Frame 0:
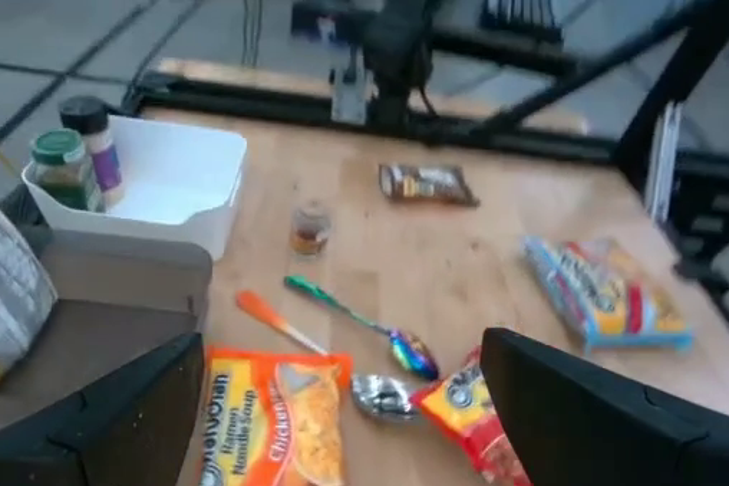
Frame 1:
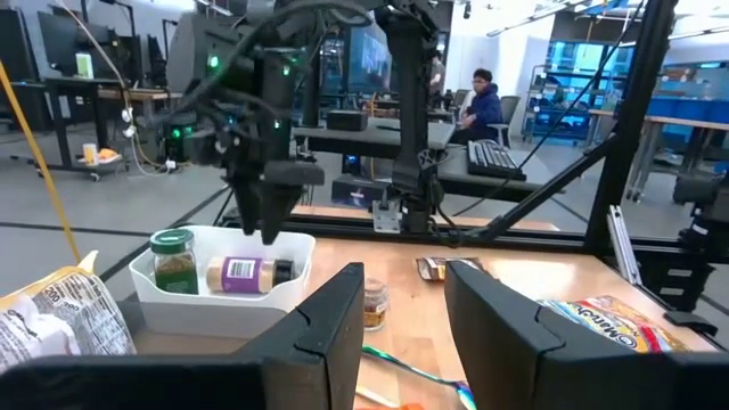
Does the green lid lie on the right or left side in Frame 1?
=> Left.
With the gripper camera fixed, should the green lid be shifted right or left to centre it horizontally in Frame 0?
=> Right.
